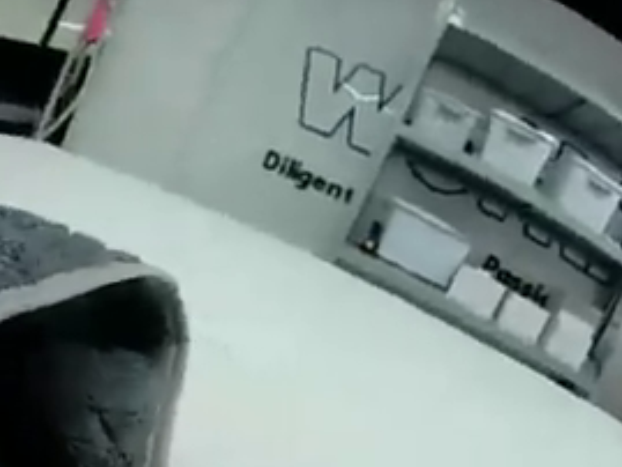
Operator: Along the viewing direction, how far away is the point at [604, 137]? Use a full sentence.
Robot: The range from the camera to the point at [604, 137] is 2.21 m.
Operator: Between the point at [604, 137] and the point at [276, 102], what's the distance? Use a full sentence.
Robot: The point at [604, 137] and the point at [276, 102] sit about 1.76 m from each other.
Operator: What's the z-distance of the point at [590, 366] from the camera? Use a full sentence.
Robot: From the viewpoint of this photo, the point at [590, 366] is 2.32 m away.
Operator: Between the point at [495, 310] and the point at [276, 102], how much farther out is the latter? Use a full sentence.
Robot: The extra depth of the point at [276, 102] over the point at [495, 310] is 0.49 m.
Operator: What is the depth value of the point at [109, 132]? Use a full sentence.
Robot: The point at [109, 132] is at a depth of 2.64 m.
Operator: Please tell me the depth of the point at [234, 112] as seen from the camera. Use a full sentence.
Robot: The camera is separated from the point at [234, 112] by 2.66 m.
